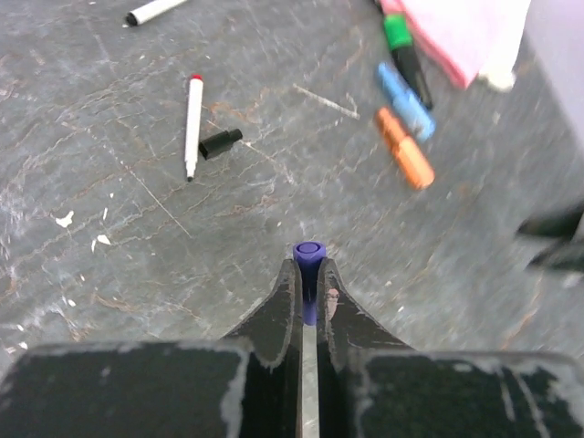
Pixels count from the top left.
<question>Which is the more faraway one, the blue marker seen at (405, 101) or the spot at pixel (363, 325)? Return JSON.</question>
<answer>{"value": "blue marker seen at (405, 101)"}</answer>
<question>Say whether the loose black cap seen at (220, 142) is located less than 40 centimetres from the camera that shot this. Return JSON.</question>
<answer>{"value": true}</answer>
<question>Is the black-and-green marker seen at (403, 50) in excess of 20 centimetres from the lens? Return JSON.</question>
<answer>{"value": true}</answer>
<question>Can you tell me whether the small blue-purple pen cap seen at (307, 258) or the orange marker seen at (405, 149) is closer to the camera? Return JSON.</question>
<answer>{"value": "small blue-purple pen cap"}</answer>
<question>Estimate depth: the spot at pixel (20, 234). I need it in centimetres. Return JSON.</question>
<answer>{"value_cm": 24.6}</answer>
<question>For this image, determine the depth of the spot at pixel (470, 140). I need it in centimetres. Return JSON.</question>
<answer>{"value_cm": 42.5}</answer>
